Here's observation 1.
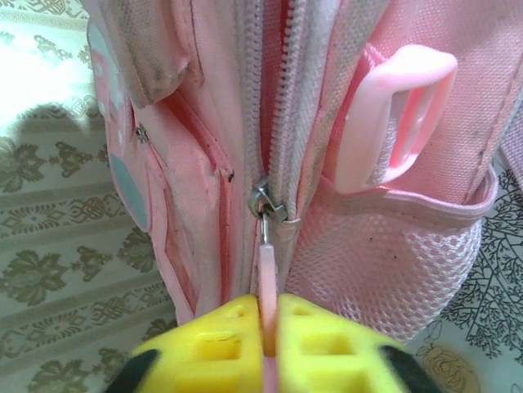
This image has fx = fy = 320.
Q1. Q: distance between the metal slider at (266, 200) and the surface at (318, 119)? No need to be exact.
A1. 3cm.

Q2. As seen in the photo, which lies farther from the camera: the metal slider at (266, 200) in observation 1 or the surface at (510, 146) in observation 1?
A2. The surface at (510, 146) in observation 1.

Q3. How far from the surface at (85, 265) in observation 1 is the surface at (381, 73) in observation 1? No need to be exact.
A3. 46cm.

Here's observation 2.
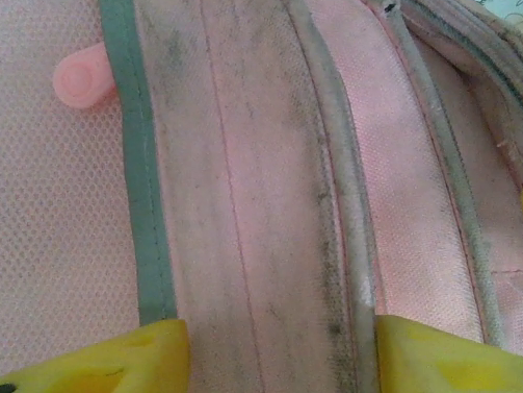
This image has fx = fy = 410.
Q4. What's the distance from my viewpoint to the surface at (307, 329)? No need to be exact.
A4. 9cm.

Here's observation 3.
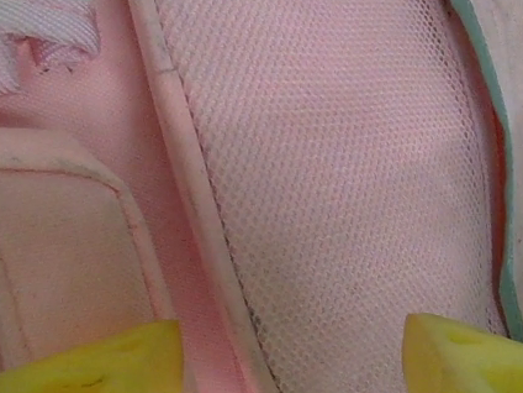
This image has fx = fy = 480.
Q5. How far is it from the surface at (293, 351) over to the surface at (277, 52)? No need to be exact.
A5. 7cm.

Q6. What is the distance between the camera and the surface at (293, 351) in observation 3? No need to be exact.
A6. 11cm.

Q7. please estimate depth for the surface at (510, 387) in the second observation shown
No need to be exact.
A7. 6cm.

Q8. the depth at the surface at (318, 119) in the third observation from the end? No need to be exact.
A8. 9cm.

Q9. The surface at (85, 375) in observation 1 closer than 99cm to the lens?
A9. Yes.

